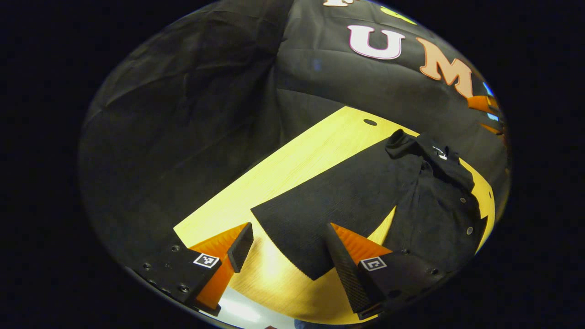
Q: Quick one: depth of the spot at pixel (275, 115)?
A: Close to 0.885 m.
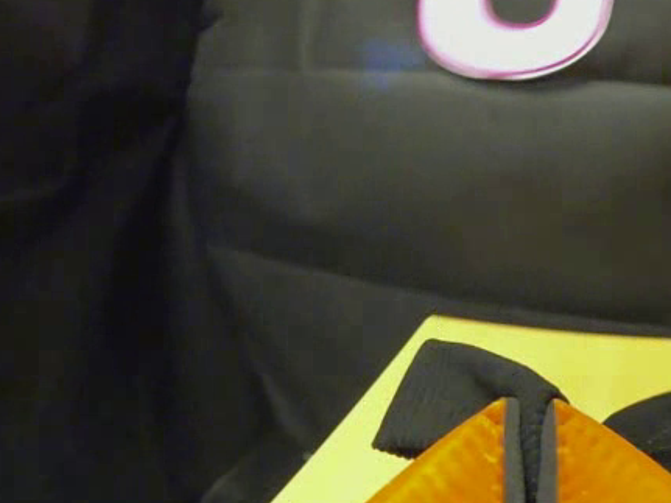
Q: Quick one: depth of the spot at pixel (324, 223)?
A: Close to 0.727 m.
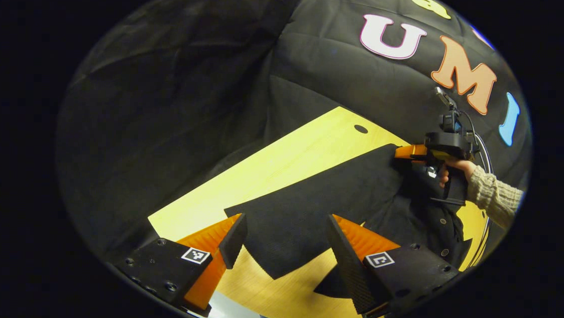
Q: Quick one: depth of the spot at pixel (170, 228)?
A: Close to 0.156 m.
